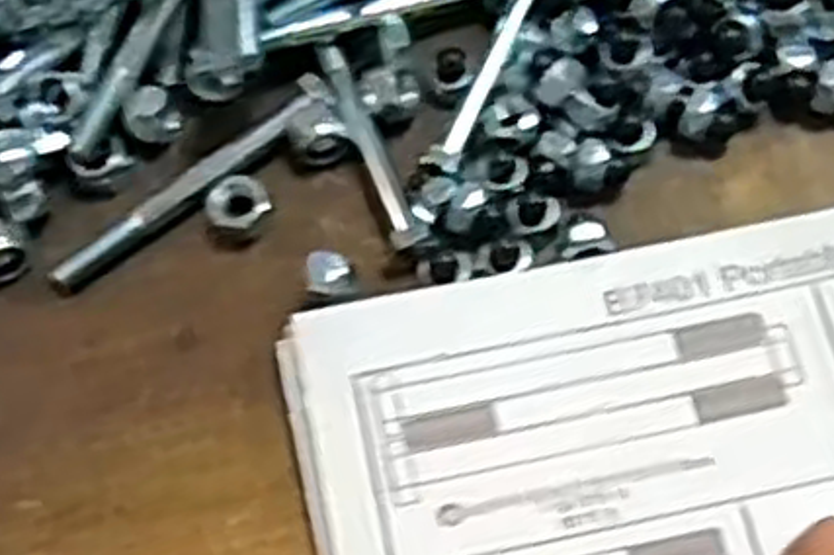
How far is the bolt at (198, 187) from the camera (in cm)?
40.9
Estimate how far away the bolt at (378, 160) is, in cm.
41.3
